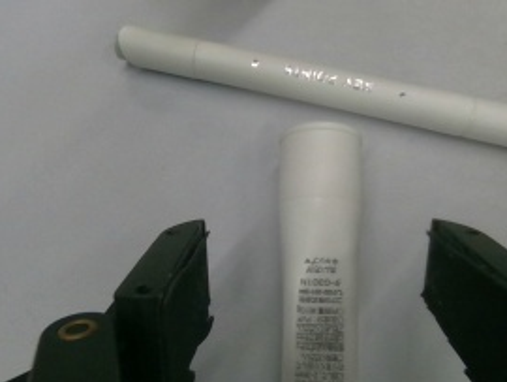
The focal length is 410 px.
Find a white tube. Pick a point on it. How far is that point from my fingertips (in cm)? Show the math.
Where the fingertips would meet: pixel (309, 253), depth ≈ 11.4 cm
White tube: pixel (320, 166), depth ≈ 11.0 cm
Forward = object depth - fingertip depth = 11.0 - 11.4 = -0.4 cm
Right of the fingertips ≈ 0.3 cm
Down from the fingertips ≈ -2.4 cm
Total distance = √(forward² + right² + down²) = √((-0.4)² + 0.3² + (-2.4)²) = 2.5 cm
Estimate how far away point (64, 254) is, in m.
0.128
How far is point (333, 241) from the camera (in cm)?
10.7
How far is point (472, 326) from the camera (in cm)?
8.1
